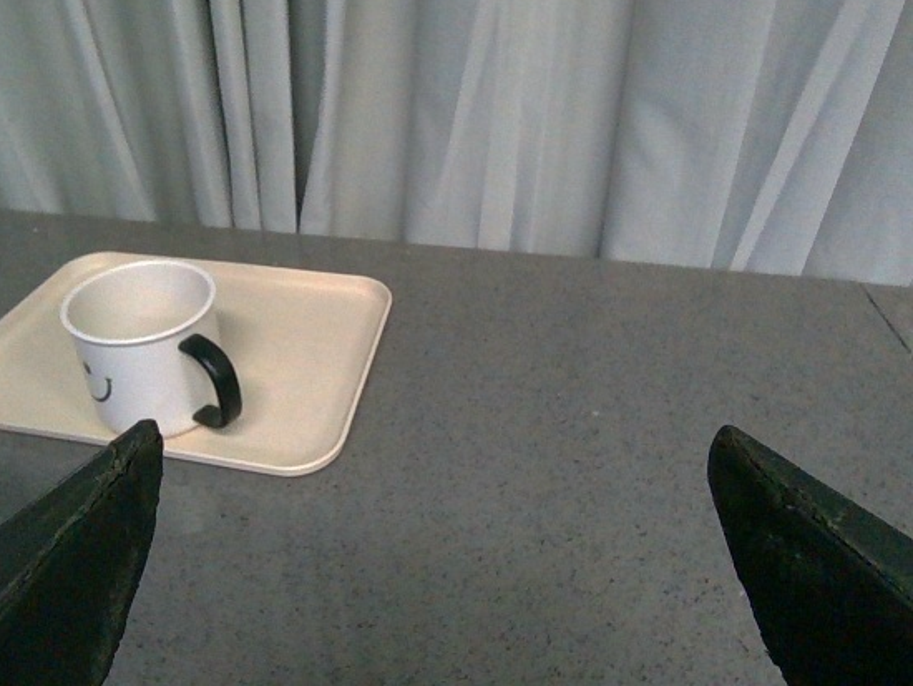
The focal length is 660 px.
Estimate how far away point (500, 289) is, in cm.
59.0
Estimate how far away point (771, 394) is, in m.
0.464
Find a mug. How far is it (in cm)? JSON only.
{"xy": [140, 321], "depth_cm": 45.3}
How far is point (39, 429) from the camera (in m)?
0.437
